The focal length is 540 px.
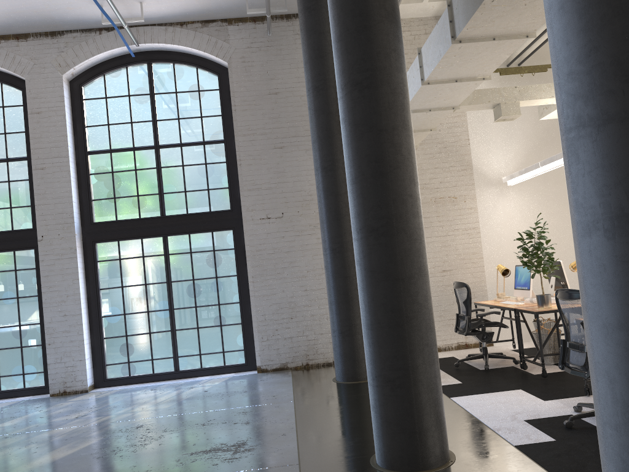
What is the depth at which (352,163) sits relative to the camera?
3921 millimetres

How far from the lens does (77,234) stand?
26.8ft

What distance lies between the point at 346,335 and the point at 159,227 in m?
3.51

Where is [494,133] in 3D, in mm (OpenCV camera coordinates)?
(2820, -1732, 8521)

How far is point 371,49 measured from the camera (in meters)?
3.84

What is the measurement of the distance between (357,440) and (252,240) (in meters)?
4.28

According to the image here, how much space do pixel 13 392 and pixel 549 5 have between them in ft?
29.8

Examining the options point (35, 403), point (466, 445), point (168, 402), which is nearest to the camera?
point (466, 445)

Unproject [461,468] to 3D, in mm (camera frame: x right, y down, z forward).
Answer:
(995, 1515, 3683)

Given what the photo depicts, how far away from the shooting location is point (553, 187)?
8529 mm

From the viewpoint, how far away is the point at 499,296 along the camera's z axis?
7609mm

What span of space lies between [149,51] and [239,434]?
6.24m

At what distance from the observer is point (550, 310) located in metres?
5.92

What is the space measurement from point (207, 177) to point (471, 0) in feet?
18.6

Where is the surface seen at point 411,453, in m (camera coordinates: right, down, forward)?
(0.66, 1.42, 3.70)

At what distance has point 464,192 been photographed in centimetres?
845

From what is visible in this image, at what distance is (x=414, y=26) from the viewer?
8.55 meters

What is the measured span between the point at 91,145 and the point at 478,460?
7.24 m

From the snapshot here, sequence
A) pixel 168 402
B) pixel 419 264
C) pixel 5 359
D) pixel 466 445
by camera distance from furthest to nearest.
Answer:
pixel 5 359, pixel 168 402, pixel 466 445, pixel 419 264

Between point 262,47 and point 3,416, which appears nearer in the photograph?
point 3,416

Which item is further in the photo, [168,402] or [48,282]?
[48,282]

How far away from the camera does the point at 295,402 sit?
6024 millimetres
